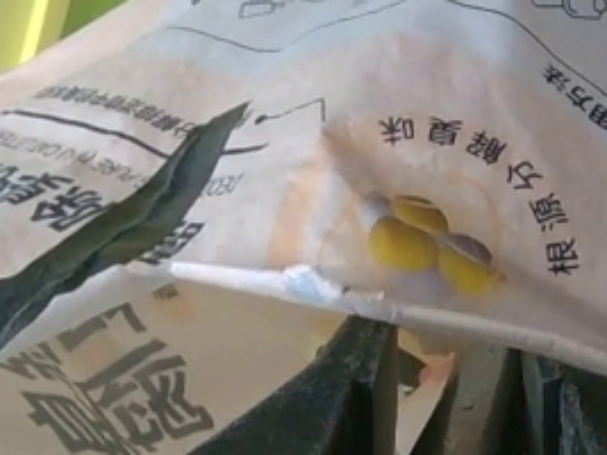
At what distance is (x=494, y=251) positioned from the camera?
0.116 m

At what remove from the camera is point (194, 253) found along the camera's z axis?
127 millimetres

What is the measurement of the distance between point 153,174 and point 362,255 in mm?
51

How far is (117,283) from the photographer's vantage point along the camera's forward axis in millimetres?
133

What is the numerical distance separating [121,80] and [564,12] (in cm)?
8.6

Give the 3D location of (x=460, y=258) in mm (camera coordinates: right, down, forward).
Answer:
(20, 4, 115)

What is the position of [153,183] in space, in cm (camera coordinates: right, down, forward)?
(-2.3, -0.7, 15.0)

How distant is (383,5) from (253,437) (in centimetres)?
8.9

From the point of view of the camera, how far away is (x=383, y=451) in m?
0.112

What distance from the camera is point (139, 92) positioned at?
172mm

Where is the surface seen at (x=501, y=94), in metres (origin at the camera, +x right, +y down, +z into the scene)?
(0.029, -0.019, 0.128)

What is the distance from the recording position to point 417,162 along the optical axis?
0.413 feet

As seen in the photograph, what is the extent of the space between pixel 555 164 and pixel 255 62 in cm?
6.3

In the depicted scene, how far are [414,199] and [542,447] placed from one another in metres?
0.037

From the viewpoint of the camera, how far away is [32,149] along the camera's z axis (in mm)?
169

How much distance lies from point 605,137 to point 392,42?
38 mm

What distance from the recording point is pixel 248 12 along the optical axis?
7.12 inches

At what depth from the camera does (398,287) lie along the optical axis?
11.2cm
